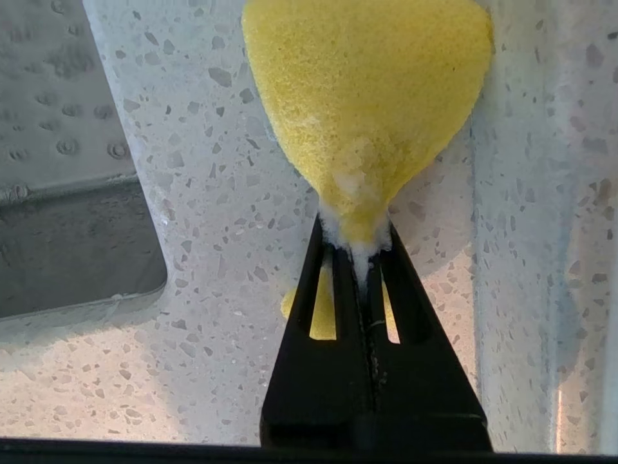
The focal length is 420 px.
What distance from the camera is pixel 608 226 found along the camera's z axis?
9.6 cm

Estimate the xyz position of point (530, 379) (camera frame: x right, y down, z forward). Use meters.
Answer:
(0.065, 0.043, 0.121)

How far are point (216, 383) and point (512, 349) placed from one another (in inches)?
3.99

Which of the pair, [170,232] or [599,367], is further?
[170,232]

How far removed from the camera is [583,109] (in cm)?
8.9

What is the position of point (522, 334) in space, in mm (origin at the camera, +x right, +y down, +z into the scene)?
(62, 30, 120)

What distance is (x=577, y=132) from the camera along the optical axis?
0.297 ft

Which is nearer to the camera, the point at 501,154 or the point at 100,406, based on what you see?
the point at 501,154

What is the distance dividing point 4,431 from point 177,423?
0.06 m

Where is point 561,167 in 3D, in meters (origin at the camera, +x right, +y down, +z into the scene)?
(0.057, -0.014, 0.093)

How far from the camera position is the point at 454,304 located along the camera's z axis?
14.6 centimetres

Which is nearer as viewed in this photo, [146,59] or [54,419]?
[146,59]

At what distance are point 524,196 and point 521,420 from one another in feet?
0.24

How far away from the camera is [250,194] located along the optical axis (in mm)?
131

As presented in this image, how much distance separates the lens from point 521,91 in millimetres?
99

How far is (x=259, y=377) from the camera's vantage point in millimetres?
151

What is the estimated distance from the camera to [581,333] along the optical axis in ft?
0.34

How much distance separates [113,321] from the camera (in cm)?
14.1

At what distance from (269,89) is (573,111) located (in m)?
0.07

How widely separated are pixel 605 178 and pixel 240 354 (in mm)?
121

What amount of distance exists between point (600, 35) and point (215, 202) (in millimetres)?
106
